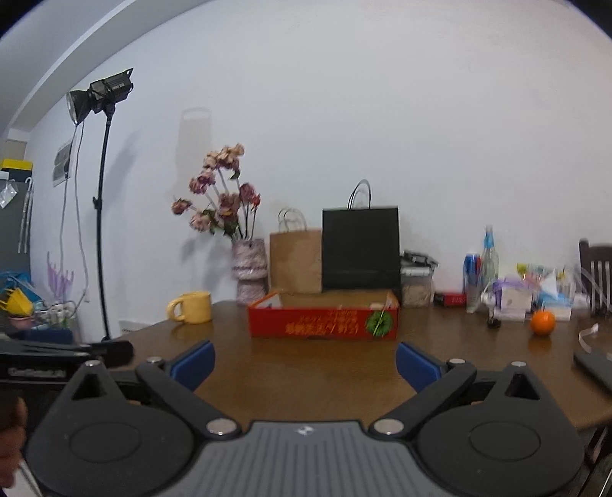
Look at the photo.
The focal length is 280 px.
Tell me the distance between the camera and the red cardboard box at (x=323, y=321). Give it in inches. about 23.3 inches
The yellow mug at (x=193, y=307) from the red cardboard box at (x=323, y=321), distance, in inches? about 15.2 inches
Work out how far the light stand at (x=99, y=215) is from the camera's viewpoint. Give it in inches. about 36.0 inches
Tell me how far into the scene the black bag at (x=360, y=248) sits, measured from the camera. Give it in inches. about 35.4 inches
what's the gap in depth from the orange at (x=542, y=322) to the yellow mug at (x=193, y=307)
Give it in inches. about 11.5 inches
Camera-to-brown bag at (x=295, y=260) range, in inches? about 39.5 inches
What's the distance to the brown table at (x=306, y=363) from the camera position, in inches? about 18.5 inches
